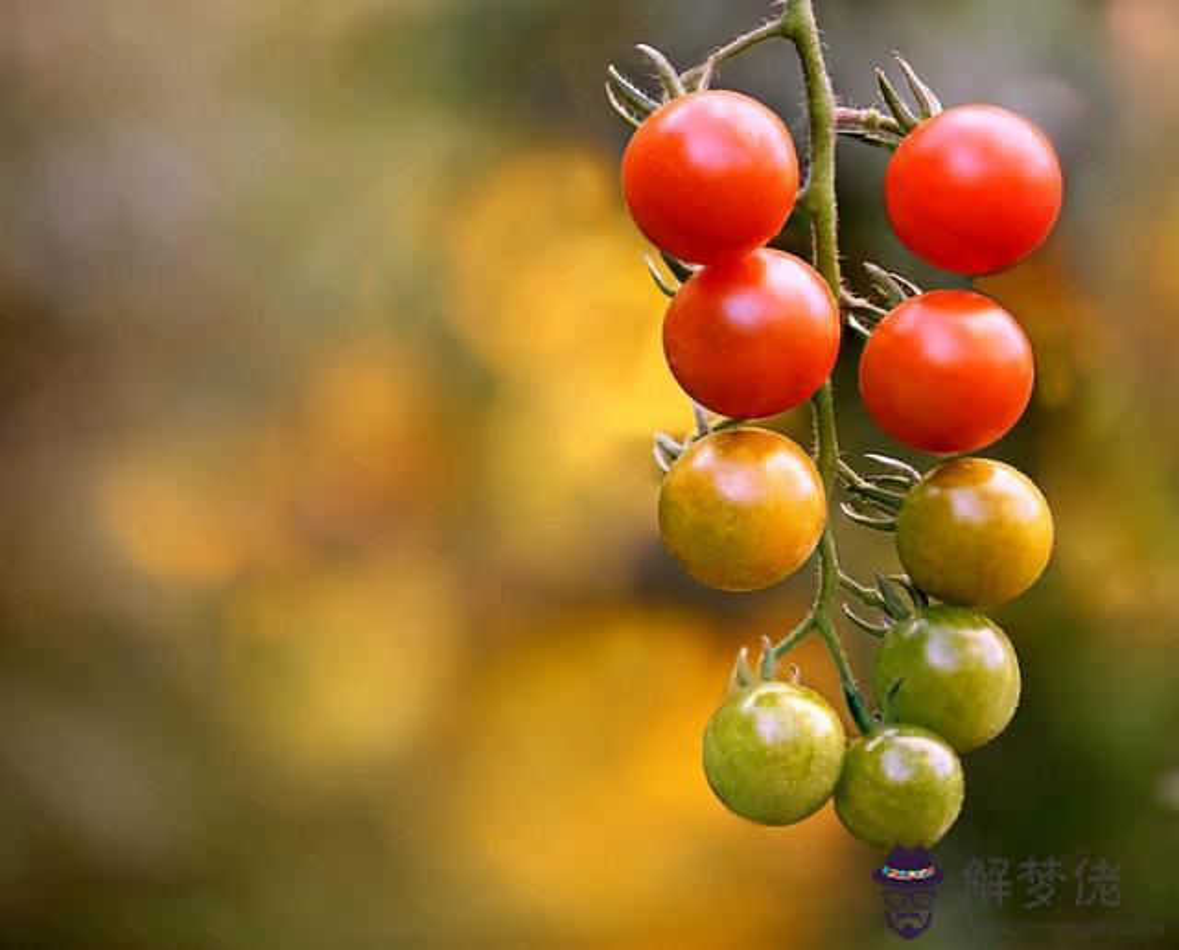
The breadth of the ripe red tomato seen at 752,334 is about 2.6 centimetres.
The camera sees the cherry tomato cluster seen at 910,396 at a depth of 32.2 centimetres.
The depth of the ripe red tomato seen at 752,334 is 31.5 centimetres.
